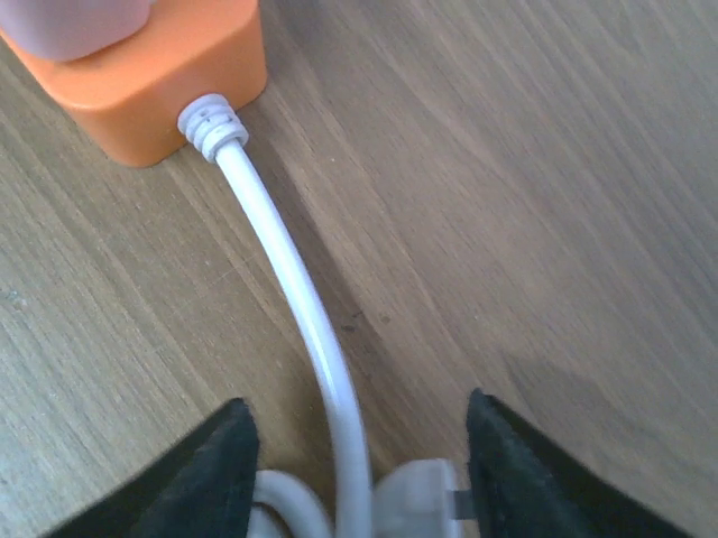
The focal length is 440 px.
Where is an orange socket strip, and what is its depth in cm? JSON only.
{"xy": [198, 47], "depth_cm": 9.0}
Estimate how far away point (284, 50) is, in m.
0.126
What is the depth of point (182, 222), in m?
0.115
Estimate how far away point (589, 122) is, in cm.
14.1
